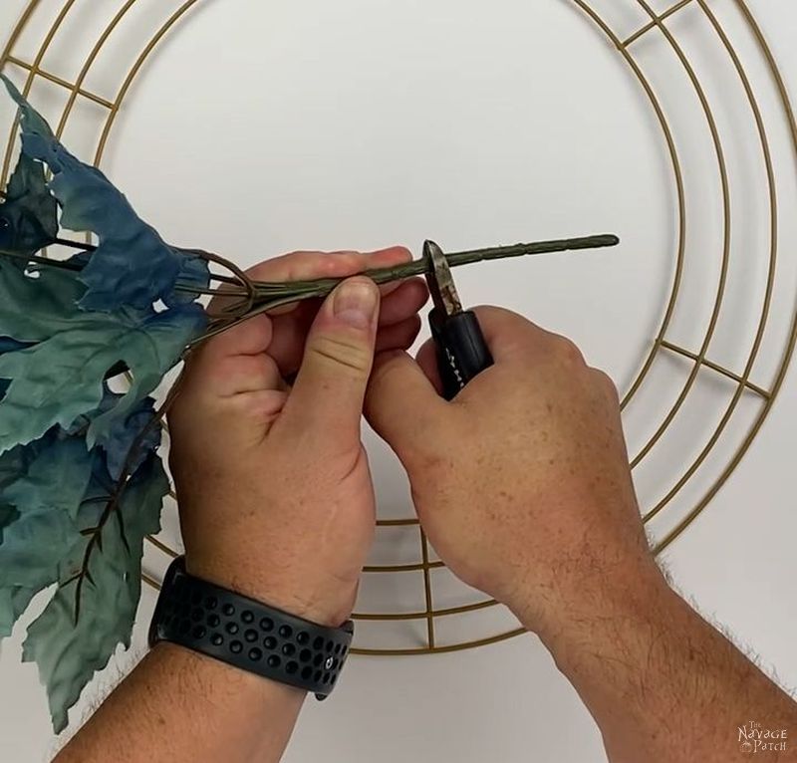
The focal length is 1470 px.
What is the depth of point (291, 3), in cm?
62.8
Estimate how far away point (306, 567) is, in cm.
54.5
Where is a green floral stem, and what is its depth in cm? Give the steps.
Position in the image: (387, 276)
Edge pixels: (192, 342), (617, 237)
Apparent size = √((617 − 192)² + (342 − 237)²) = 438 px
Actual size ≈ 16.7 cm
Depth = focal length × actual size ÷ apparent size = 1470 × 16.7 ÷ 438 = 56.0 cm
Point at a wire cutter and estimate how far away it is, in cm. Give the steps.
Position in the image: (453, 327)
Edge pixels: (431, 241), (463, 386)
Apparent size = √((463 − 431)² + (386 − 241)²) = 148 px
Actual size ≈ 5.7 cm
Depth = focal length × actual size ÷ apparent size = 1470 × 5.7 ÷ 148 = 56.6 cm
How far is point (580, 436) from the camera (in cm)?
55.3
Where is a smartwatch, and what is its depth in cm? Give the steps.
Position in the image: (248, 633)
Edge pixels: (158, 599), (342, 666)
Apparent size = √((342 − 158)² + (666 − 599)²) = 196 px
Actual size ≈ 7.2 cm
Depth = focal length × actual size ÷ apparent size = 1470 × 7.2 ÷ 196 = 54.0 cm
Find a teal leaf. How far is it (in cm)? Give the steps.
Position in the image: (99, 598)
Edge pixels: (53, 725), (158, 458)
Apparent size = √((158 − 53)² + (725 − 458)²) = 287 px
Actual size ≈ 9.9 cm
Depth = focal length × actual size ÷ apparent size = 1470 × 9.9 ÷ 287 = 50.7 cm
